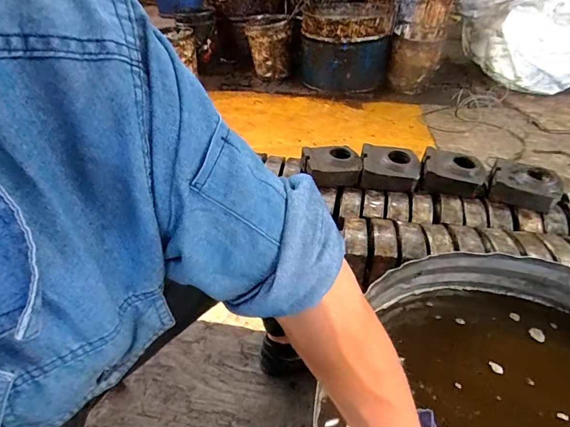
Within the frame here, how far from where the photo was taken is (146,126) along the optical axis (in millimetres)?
209

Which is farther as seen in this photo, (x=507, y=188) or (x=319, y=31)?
(x=319, y=31)

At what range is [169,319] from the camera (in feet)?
0.976

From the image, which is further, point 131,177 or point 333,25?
point 333,25

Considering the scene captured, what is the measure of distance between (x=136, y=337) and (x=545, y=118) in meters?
2.520

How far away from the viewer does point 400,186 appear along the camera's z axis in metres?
1.196

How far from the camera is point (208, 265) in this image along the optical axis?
10.31 inches

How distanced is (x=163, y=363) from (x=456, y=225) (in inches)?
35.91

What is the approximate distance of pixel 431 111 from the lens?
2314 mm

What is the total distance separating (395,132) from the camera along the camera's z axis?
6.437ft

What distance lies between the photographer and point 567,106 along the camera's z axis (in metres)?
2.306

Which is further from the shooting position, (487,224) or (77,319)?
(487,224)

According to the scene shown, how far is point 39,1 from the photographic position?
0.168 m

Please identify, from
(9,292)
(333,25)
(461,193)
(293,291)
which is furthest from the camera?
(333,25)

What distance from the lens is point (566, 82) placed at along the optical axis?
223.3cm

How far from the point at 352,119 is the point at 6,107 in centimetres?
205.5

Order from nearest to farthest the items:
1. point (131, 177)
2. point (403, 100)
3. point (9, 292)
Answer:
point (9, 292), point (131, 177), point (403, 100)

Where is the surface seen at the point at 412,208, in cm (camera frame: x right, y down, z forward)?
(41.5, -1.5, 118.5)

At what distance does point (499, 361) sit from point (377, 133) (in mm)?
1524

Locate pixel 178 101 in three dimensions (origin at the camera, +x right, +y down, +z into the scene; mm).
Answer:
(-66, -70, 225)

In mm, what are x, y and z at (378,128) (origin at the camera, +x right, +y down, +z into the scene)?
(510, -460, 1978)

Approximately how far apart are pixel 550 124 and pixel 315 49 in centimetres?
145.7

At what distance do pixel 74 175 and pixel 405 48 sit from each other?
2.421 meters
